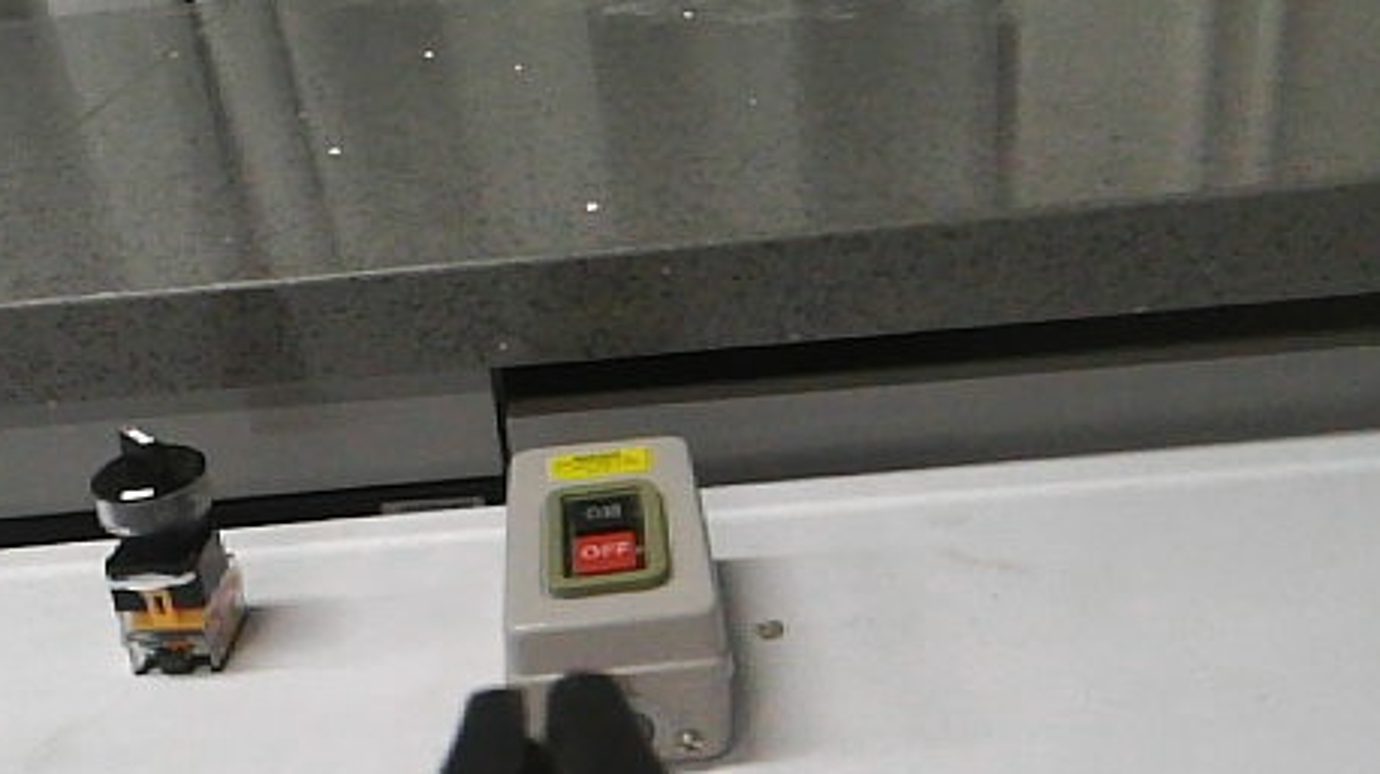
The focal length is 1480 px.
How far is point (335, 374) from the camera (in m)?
0.52
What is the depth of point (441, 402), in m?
0.53
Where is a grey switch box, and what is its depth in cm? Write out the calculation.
Location: (610, 561)
Edges: (503, 609), (717, 596)
Span in pixels = sqrt((717 - 503)**2 + (609 - 596)**2) = 214 px
Actual span ~ 5.6 cm
Distance = focal length * actual span / span in pixels = 1480 * 5.6 / 214 = 38.7 cm
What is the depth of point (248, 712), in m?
0.44
